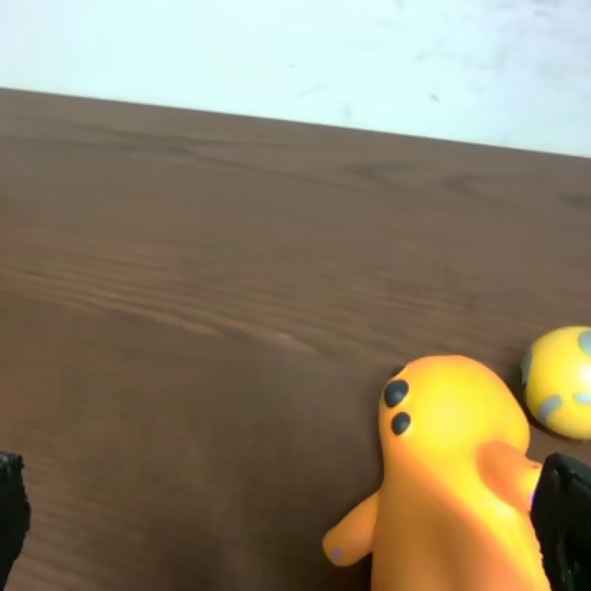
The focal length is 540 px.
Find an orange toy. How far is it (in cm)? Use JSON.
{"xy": [442, 526], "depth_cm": 18.8}
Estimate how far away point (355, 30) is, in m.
0.532
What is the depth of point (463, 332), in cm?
34.7
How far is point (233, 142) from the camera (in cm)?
55.8
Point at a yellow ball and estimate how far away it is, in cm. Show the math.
Position in the image: (581, 366)
Edge pixels: (584, 327), (584, 439)
Size in pixels = 439 - 327 = 112 px
True size ≈ 5.6 cm
Depth = focal length · true size / size in pixels = 540 · 5.6 / 112 = 27.0 cm
